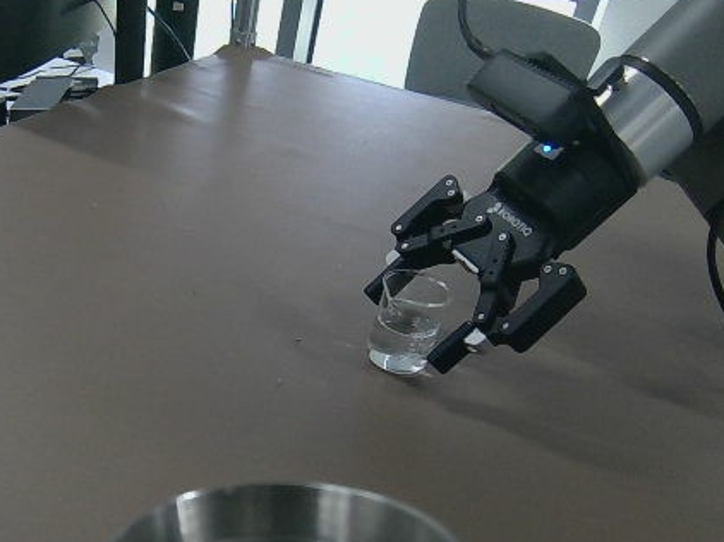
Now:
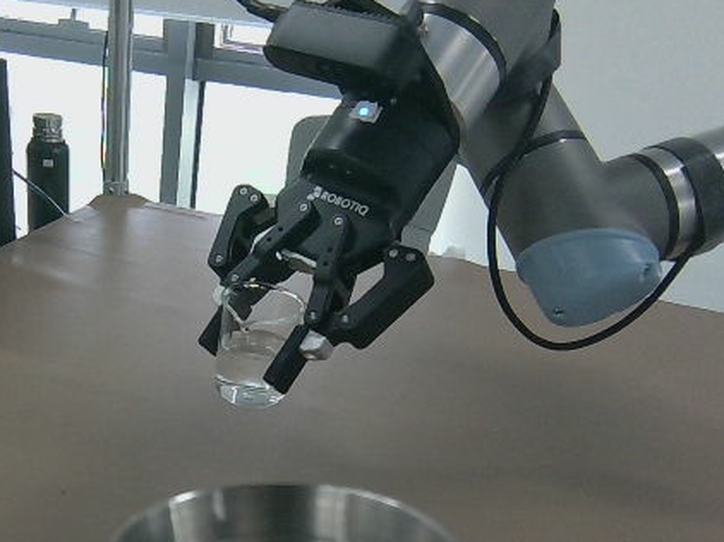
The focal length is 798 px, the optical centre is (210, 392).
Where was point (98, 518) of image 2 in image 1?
[227, 318]
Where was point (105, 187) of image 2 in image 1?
[232, 38]
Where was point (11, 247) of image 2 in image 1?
[138, 84]
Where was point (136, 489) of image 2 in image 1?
[262, 299]
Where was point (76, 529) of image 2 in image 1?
[206, 323]
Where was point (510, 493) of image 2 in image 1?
[634, 345]
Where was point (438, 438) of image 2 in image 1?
hidden
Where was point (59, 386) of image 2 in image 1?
[187, 206]
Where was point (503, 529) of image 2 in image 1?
[625, 374]
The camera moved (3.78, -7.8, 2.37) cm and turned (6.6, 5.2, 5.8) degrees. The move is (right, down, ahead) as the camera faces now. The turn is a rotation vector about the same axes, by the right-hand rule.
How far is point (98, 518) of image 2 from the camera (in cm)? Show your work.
Same point in image 1: (227, 318)
Lens distortion: small
Corrected for the turn = (227, 318) rotated by (-6.6, -5.2, -5.8) degrees = (152, 412)
Disparity in y = 412 - 518 = -106 px
Pixels from centre = 412 - 392 = 20 px
Depth = (focal length · move down - pixels from centre · move ahead) / disparity = (798 · (-7.8) - 20 · 2.37) / (-106) = (-6224.4 - 47.4) / (-106) = -6271.8 / (-106) = 59.2 cm
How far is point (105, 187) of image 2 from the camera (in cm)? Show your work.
Same point in image 1: (232, 38)
Lens distortion: small
Corrected for the turn = (232, 38) rotated by (-6.6, -5.2, -5.8) degrees = (130, 145)
Disparity in y = 145 - 187 = -42 px
Pixels from centre = 145 - 392 = -247 px
Depth = (focal length · move down - pixels from centre · move ahead) / disparity = (798 · (-7.8) - (-247) · 2.37) / (-42) = (-6224.4 - (-585.39)) / (-42) = -5639.01 / (-42) = 134.3 cm
